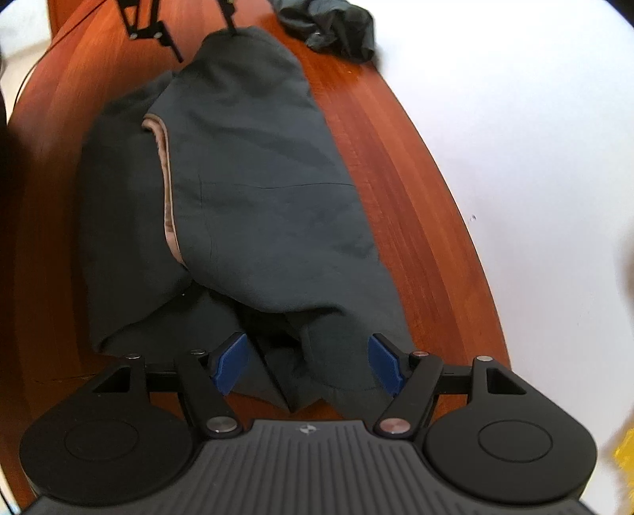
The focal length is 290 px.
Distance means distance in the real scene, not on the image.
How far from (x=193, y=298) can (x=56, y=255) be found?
0.169m

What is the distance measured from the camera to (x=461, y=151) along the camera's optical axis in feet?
1.326

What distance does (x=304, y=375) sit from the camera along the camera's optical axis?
0.838 feet

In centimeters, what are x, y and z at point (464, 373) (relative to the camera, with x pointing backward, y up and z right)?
(-8.6, -3.5, 5.2)

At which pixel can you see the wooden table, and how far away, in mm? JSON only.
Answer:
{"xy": [412, 206], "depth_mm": 403}

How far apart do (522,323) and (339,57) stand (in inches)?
22.75

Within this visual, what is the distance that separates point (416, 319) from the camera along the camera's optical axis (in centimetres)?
34.9

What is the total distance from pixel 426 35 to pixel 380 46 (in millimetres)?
127

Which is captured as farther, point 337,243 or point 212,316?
point 337,243

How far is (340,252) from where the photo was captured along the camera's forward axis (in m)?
0.317

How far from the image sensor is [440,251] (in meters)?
0.395

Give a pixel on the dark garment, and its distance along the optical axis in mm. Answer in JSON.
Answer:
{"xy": [253, 190], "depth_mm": 296}

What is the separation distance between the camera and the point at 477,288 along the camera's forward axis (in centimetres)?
40.2

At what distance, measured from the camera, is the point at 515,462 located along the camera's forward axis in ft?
0.133

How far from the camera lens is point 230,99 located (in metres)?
0.299

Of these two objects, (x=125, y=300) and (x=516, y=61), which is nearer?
(x=125, y=300)

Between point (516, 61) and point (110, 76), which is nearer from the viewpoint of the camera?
point (516, 61)

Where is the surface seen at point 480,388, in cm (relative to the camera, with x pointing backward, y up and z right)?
(-7.1, -3.4, 4.9)

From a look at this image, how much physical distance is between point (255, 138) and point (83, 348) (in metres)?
0.288
